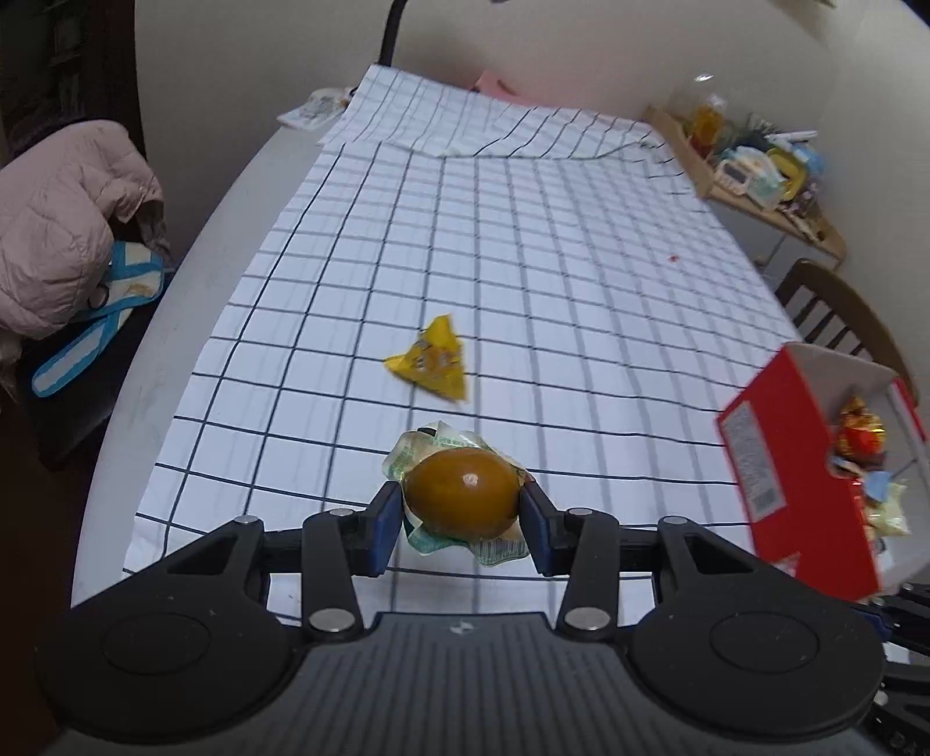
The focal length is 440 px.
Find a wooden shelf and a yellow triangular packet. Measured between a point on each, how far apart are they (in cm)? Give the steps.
Wooden shelf: pixel (740, 203), depth ≈ 73.8 cm
Yellow triangular packet: pixel (433, 360), depth ≈ 29.7 cm
Offset in the image plane ≈ 73.3 cm
Depth offset = 73.8 - 29.7 = 44.1 cm
Straight-line distance = √(offset in the image plane² + depth offset²) = √(73.3² + 44.1²) = 85.5 cm
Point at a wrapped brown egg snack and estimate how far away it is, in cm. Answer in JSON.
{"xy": [462, 499], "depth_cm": 13.3}
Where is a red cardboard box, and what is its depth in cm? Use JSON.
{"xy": [772, 459], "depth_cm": 28.0}
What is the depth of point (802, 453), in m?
0.248
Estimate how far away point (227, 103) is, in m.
0.751
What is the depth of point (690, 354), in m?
0.406
